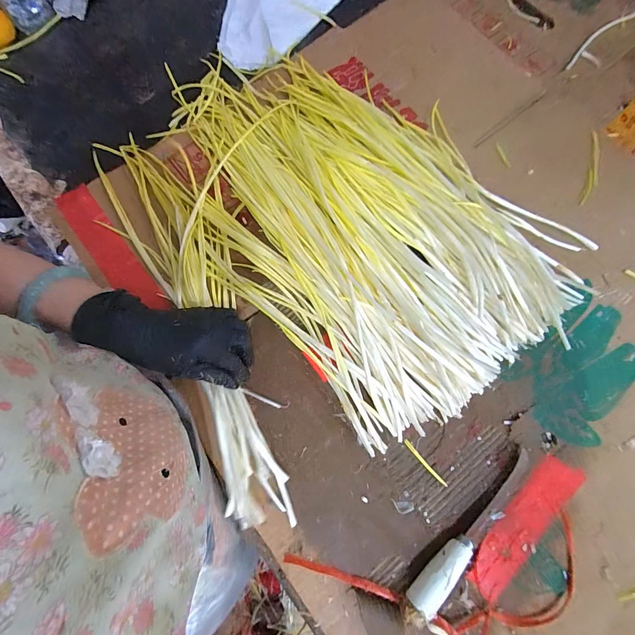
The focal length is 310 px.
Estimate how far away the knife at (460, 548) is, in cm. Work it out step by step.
Edge pixels: (523, 448), (410, 621)
Physical span across the line of sight ≈ 21.1 cm
Span in pixels = √((523 − 410)² + (621 − 448)²) = 207 px
Depth = focal length × physical span ÷ span in pixels = 310 × 21.1 ÷ 207 = 31.6 cm
